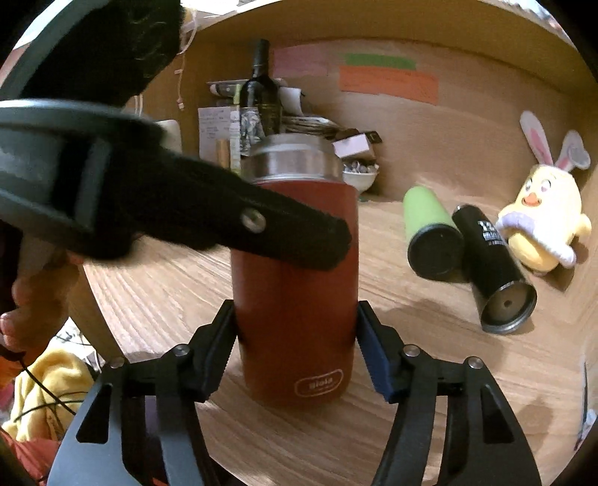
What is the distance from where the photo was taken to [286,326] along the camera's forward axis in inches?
3.55

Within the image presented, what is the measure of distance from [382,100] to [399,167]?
0.477 ft

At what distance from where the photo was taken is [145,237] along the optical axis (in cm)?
27.7

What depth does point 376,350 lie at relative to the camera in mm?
82

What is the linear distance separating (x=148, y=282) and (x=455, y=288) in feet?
1.074

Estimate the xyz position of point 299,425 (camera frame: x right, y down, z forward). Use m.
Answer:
(0.003, 0.103, 0.105)

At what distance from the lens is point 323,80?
414mm

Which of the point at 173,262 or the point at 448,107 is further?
the point at 448,107

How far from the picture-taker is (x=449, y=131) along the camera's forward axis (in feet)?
1.071

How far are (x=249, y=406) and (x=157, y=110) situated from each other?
49.8cm

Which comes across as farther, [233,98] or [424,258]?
[233,98]

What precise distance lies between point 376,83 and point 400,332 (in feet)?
1.489

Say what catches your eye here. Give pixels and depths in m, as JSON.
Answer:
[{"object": "wine bottle", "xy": [262, 97], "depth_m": 0.320}, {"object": "red insulated tumbler", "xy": [295, 299], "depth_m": 0.088}]

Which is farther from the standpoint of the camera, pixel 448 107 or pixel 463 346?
pixel 448 107

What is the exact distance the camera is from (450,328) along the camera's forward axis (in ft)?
0.529

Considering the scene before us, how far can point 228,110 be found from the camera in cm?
40.0

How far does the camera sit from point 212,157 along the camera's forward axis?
0.465 m

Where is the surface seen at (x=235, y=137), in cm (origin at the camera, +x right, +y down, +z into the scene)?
(-11.5, -21.6, 40.6)
